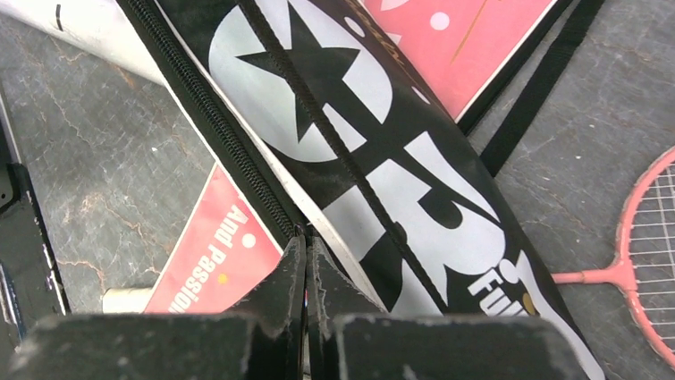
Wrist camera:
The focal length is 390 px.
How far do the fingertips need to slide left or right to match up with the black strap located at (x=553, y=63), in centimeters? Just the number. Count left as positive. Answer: -19.2
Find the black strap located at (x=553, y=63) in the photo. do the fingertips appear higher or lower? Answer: lower
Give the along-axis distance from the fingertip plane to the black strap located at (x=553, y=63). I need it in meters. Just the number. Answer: 0.192
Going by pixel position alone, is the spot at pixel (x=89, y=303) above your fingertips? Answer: no
